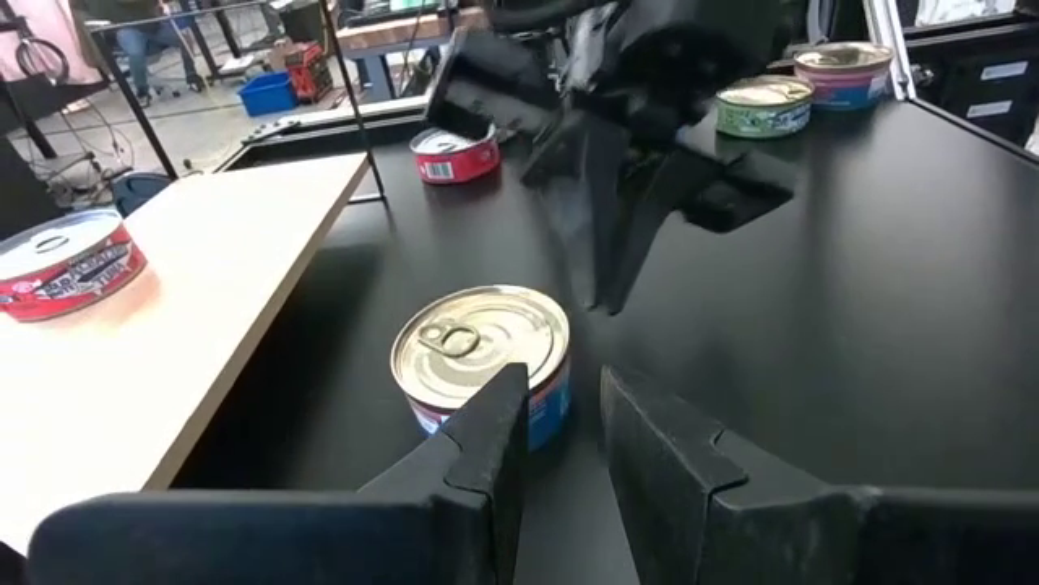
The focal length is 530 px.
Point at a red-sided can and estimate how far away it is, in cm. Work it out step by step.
Pixel: (456, 160)
Edge pixels: (416, 156), (499, 154)
Size in pixels = √((499 - 416)² + (156 - 154)²) = 83 px
Real size ≈ 8.1 cm
Distance = focal length × real size / size in pixels = 530 × 8.1 / 83 = 51.7 cm
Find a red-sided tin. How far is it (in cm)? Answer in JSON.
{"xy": [70, 259], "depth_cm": 32.8}
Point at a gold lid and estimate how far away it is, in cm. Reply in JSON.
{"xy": [770, 90], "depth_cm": 51.1}
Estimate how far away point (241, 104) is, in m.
4.131
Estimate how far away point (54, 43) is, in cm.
365.4
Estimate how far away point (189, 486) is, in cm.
26.1
